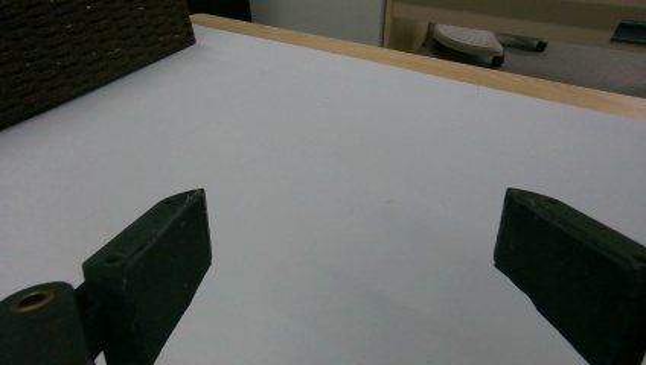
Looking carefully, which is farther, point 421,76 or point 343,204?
point 421,76

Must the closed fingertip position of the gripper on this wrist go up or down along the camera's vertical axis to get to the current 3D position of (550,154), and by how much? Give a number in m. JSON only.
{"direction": "up", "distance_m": 0.031}

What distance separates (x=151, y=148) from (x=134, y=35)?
0.21 metres

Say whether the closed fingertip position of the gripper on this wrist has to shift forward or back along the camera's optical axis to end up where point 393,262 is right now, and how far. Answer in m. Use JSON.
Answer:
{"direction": "forward", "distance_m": 0.107}

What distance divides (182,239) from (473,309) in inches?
7.01

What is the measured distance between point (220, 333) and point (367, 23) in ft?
4.95

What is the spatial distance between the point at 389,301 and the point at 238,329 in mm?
90

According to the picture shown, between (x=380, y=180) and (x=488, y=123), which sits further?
(x=488, y=123)

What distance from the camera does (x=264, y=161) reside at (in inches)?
11.83

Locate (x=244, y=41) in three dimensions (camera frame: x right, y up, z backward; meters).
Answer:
(-0.122, 0.220, -0.516)

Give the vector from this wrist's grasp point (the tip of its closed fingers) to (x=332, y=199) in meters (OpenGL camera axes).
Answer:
(-0.001, -0.008, -0.150)

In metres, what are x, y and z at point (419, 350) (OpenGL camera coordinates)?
(0.053, -0.091, -0.178)

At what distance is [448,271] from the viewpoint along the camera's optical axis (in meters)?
0.21

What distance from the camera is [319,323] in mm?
192

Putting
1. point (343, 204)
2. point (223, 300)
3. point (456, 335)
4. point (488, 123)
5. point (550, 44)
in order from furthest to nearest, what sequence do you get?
1. point (550, 44)
2. point (488, 123)
3. point (343, 204)
4. point (223, 300)
5. point (456, 335)

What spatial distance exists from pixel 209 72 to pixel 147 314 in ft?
1.42

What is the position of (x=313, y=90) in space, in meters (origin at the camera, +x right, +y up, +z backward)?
(-0.011, 0.109, -0.392)

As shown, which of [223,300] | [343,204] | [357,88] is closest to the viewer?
[223,300]

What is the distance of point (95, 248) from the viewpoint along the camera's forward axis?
0.782ft

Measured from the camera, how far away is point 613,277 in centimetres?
6.5

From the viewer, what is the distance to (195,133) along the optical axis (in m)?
0.34

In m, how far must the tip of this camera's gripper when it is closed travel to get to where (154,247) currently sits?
0.06

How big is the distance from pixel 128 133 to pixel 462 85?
372mm

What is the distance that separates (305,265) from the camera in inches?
8.70

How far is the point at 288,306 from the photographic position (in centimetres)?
20.1

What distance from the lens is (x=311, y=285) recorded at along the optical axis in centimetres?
21.0

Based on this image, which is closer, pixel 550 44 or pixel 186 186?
pixel 186 186
